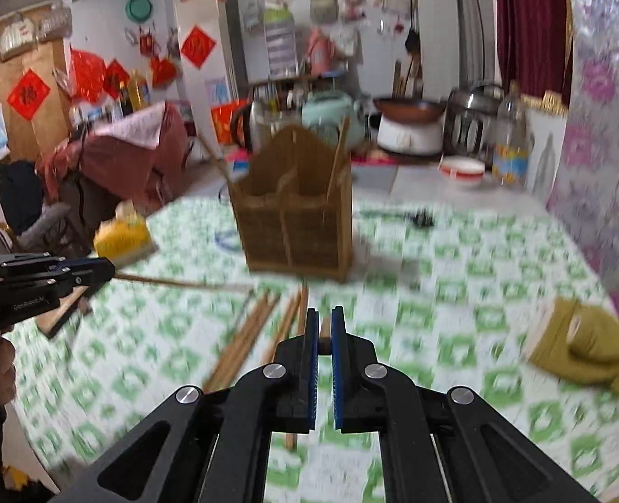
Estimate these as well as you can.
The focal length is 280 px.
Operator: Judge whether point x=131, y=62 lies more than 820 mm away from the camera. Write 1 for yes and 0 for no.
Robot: 1
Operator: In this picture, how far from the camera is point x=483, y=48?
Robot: around 1417 mm
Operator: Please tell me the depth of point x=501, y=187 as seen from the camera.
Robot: around 607 mm
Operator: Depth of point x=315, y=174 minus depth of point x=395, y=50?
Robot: around -1443 mm
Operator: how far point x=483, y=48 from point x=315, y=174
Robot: around 2261 mm
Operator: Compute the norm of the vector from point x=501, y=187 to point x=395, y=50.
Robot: around 1919 mm
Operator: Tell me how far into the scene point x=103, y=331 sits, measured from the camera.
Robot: around 304 mm
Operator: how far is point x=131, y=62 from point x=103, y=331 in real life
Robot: around 3017 mm
